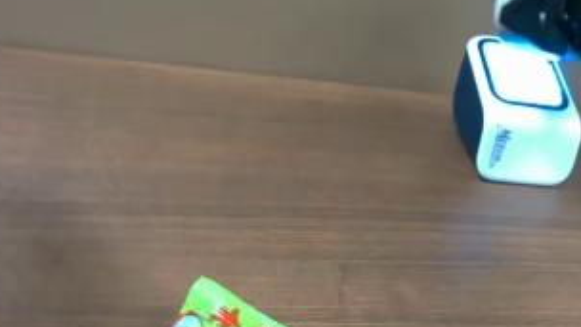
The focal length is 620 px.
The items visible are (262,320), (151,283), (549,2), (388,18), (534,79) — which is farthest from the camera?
(388,18)

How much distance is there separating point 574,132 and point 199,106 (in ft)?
1.053

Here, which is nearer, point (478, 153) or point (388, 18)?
point (478, 153)

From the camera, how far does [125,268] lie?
14.72 inches

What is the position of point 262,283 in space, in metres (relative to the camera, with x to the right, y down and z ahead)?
(-0.016, 0.072, 0.376)

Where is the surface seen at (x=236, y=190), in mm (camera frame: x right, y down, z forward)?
(-38, 19, 456)

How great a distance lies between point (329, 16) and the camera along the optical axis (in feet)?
1.993

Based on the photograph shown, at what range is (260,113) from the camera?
560mm

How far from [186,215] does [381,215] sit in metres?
0.137

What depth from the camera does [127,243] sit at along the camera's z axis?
0.394 metres

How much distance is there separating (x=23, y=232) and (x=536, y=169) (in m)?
0.381

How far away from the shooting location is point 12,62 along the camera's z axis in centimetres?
58.6

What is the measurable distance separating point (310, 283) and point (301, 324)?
0.115 ft

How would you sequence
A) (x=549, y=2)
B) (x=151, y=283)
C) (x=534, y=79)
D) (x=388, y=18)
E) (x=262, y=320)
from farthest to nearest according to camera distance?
(x=388, y=18), (x=534, y=79), (x=549, y=2), (x=151, y=283), (x=262, y=320)

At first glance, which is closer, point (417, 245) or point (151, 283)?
point (151, 283)

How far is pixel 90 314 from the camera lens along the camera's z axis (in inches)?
13.43

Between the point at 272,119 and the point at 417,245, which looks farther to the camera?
the point at 272,119

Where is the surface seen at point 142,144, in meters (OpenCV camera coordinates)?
(-0.112, -0.015, 0.495)

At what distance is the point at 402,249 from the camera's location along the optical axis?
16.42 inches

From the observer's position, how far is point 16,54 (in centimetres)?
59.8

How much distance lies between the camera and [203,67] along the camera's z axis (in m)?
0.628

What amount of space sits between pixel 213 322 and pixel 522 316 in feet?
0.632

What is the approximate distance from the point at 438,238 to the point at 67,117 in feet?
0.999
